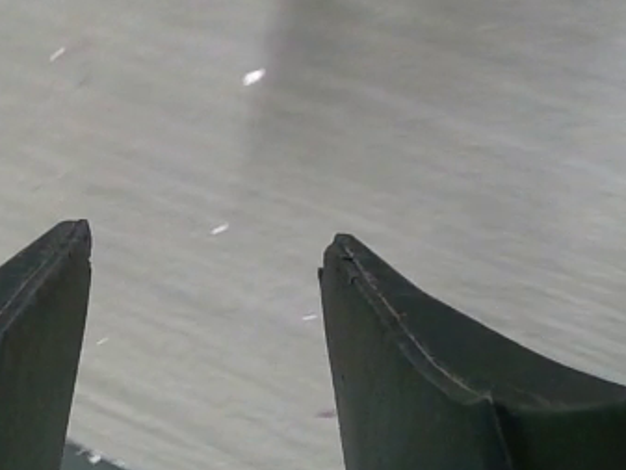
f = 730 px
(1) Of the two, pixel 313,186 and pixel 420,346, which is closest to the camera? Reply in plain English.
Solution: Pixel 420,346 is closest.
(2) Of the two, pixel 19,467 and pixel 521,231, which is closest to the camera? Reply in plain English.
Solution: Pixel 19,467 is closest.
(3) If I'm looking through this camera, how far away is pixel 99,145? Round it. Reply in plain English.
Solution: 0.28 m or so.
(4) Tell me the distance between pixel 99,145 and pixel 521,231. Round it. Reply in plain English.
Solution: Close to 0.16 m.
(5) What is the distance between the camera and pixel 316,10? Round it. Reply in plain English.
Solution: Depth: 0.25 m.
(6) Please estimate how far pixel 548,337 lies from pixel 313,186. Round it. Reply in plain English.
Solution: Roughly 0.10 m.
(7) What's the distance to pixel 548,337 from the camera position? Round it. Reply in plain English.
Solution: 0.28 m from the camera.
